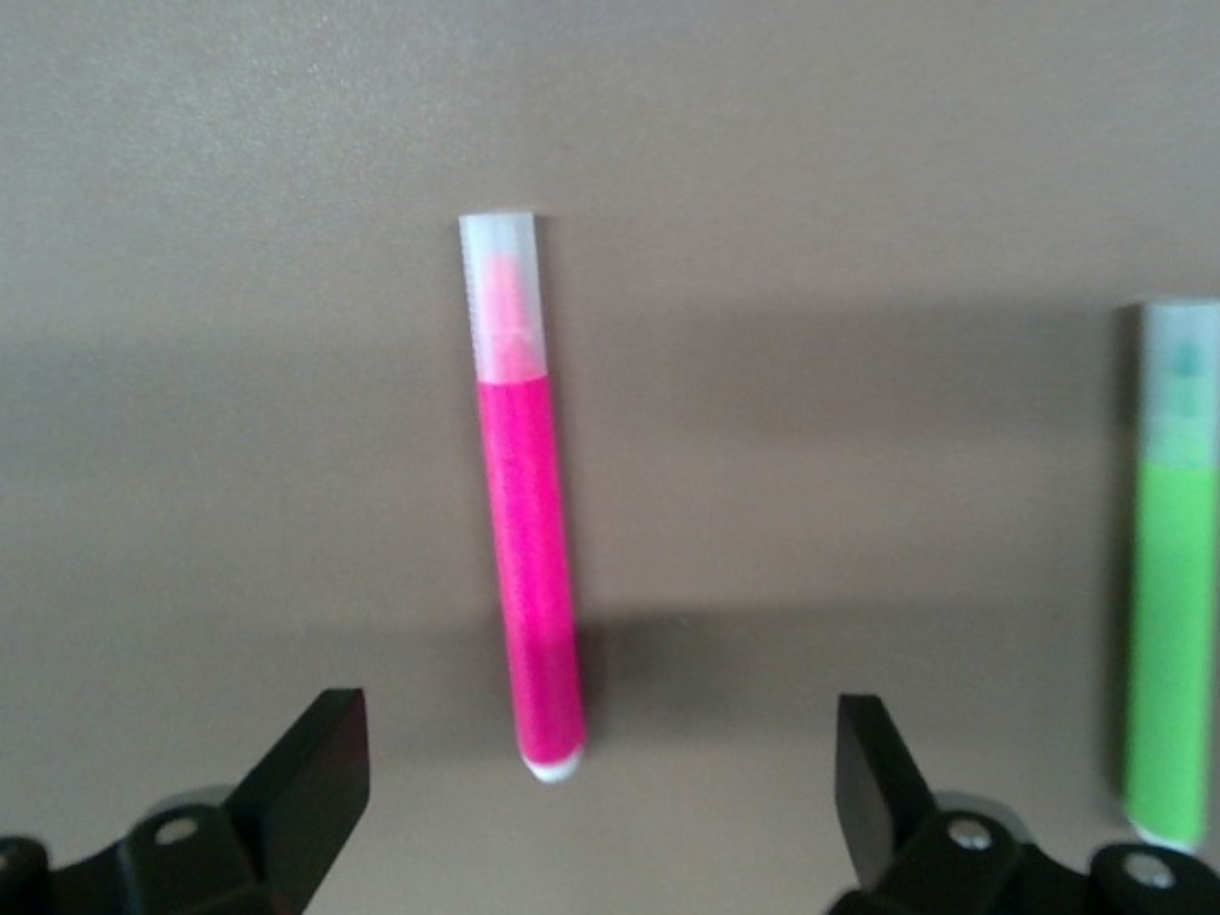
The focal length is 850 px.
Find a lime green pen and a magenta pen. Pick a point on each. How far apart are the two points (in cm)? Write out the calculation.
Lime green pen: at (1185, 342), depth: about 18.1 cm
Magenta pen: at (497, 240), depth: about 18.0 cm
Offset across the image: about 14.9 cm
Depth offset = 18.1 - 18.0 = 0.1 cm
Total distance = sqrt(offset across the image^2 + depth offset^2) = sqrt(14.9^2 + 0.1^2) = 14.9 cm
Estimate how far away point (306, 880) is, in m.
0.125
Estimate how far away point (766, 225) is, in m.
0.183
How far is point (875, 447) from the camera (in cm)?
19.2
